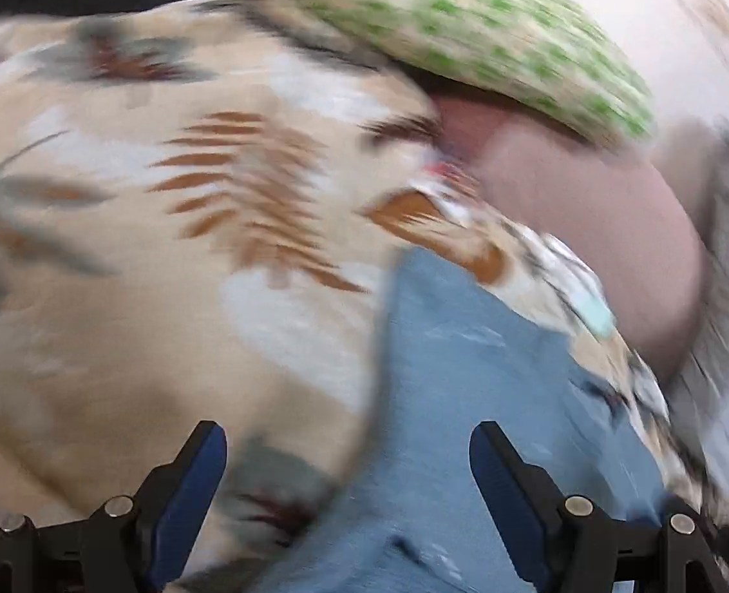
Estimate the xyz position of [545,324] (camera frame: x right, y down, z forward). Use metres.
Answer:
(0.182, 0.026, 0.368)

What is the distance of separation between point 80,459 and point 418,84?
46.7 cm

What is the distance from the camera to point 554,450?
260 mm

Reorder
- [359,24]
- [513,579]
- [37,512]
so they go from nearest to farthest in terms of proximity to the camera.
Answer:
[37,512] < [513,579] < [359,24]

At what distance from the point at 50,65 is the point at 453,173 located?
39.2 centimetres

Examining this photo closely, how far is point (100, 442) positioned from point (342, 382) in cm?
12.5

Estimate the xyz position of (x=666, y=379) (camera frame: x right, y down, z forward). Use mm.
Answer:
(471, 118, 471)

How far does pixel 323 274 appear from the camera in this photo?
23.8cm

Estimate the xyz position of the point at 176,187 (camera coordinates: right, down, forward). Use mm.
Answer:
(-108, -64, 205)

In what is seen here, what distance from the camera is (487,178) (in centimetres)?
44.5

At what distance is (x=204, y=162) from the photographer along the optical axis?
0.743 feet

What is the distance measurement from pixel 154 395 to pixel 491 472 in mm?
132

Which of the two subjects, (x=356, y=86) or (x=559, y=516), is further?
(x=356, y=86)

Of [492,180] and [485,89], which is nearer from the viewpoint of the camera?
[485,89]

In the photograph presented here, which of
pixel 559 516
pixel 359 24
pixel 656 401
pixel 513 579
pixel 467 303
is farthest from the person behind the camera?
pixel 656 401

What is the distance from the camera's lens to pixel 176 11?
270 millimetres

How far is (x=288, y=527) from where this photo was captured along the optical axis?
14.8 centimetres

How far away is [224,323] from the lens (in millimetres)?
183

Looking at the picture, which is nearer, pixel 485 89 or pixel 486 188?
pixel 485 89

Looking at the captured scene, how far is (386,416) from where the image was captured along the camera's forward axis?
7.55 inches

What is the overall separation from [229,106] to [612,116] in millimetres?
374

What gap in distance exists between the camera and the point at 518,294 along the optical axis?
362 millimetres

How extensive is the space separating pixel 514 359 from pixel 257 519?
8.48 inches
